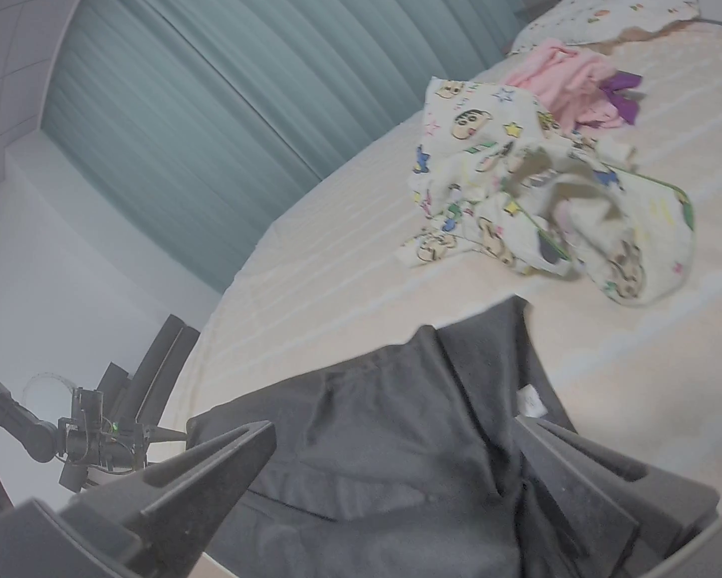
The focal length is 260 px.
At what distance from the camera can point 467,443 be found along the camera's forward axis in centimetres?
14.1

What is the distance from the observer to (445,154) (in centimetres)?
29.4

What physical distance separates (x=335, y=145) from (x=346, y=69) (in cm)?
43.7

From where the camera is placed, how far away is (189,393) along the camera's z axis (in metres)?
0.625

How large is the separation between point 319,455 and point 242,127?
182.1 centimetres

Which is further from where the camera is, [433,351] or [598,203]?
[433,351]

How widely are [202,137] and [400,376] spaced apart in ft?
6.531

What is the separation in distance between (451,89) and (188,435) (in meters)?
0.765

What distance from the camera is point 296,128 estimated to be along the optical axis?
55.23 inches

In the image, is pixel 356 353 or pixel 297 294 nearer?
pixel 356 353

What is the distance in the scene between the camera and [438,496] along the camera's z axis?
0.413ft

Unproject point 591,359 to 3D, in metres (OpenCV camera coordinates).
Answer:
(0.145, 0.044, 0.123)

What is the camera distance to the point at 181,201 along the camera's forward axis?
179.8cm

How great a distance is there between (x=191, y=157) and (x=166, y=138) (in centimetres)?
24.5

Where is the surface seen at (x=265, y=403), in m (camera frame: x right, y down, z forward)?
(-0.130, 0.152, 0.324)

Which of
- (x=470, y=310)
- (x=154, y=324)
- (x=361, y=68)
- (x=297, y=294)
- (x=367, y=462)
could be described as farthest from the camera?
(x=154, y=324)

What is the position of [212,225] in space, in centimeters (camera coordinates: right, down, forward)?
(-120.6, -50.9, 194.4)

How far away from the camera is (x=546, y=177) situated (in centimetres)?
15.0

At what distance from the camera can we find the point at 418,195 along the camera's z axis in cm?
36.4

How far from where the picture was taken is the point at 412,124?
2.915 feet

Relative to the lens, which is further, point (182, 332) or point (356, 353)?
point (182, 332)

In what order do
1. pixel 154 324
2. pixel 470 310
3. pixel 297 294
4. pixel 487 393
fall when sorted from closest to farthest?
1. pixel 487 393
2. pixel 470 310
3. pixel 297 294
4. pixel 154 324

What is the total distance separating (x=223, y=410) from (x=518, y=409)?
17.83 inches
